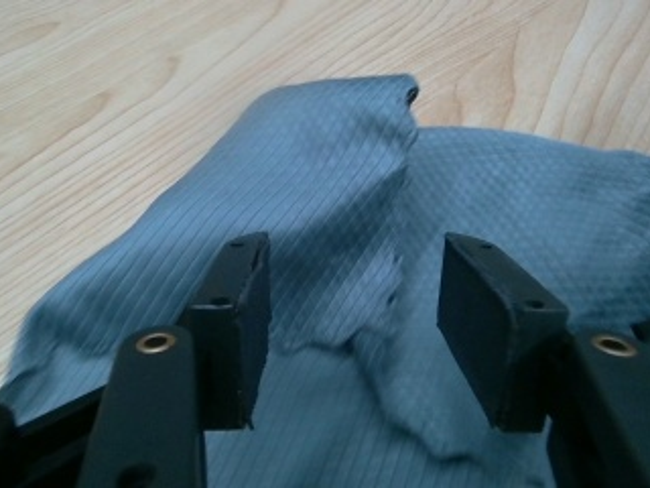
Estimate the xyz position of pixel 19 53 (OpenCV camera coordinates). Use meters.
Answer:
(-0.130, -0.081, 0.182)

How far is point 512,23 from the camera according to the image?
0.214 metres

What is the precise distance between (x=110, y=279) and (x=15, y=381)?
36mm

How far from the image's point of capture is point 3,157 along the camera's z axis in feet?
0.496

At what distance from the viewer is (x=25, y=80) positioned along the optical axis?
0.174m

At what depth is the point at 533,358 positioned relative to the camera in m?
0.071

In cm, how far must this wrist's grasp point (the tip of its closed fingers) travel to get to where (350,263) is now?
1.2

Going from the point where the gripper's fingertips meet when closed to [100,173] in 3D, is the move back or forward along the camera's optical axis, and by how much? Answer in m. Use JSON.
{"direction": "forward", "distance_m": 0.036}

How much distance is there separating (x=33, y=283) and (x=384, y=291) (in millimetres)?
102

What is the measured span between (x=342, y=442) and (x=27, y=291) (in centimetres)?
9.9

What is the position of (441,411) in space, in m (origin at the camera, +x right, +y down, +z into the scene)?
(0.025, 0.036, 0.095)

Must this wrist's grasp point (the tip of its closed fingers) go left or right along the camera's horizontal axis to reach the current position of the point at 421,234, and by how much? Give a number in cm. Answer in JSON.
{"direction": "right", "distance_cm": 2.0}

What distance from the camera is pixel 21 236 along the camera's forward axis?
0.135 meters

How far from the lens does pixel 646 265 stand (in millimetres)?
109

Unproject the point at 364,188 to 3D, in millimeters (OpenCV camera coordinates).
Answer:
(10, -14, 109)

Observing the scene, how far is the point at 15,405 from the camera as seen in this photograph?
9.2cm

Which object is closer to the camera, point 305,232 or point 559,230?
point 305,232

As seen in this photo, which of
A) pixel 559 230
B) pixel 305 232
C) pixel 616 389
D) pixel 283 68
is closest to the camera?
pixel 616 389

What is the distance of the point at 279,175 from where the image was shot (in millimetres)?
114

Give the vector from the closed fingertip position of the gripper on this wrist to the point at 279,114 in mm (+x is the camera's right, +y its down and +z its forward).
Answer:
(-19, -44, 9)

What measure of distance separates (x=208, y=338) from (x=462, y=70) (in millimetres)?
171

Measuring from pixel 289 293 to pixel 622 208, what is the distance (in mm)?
92

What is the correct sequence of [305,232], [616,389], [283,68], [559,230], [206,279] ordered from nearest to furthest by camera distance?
1. [616,389]
2. [206,279]
3. [305,232]
4. [559,230]
5. [283,68]

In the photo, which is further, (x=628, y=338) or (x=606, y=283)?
(x=606, y=283)

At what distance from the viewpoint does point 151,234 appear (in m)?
0.105

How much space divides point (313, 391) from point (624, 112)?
6.74 inches

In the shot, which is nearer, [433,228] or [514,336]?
[514,336]
